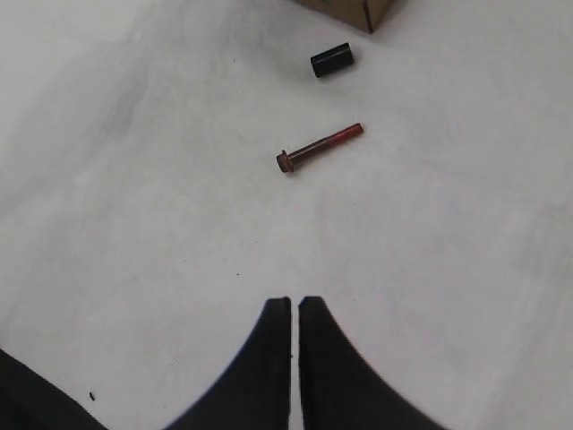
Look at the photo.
The spot at pixel (193,143) lies at roughly 16.0in from the camera.
The spot at pixel (351,169) lies at roughly 14.1in from the camera.
The spot at pixel (371,389) lies at roughly 3.0in from the camera.
The spot at pixel (356,260) lies at roughly 13.5in from the camera.
The spot at pixel (520,287) lies at roughly 12.1in from the camera.
The spot at pixel (46,29) lies at roughly 19.2in from the camera.
The spot at pixel (119,246) appears at a camera distance of 16.0in.
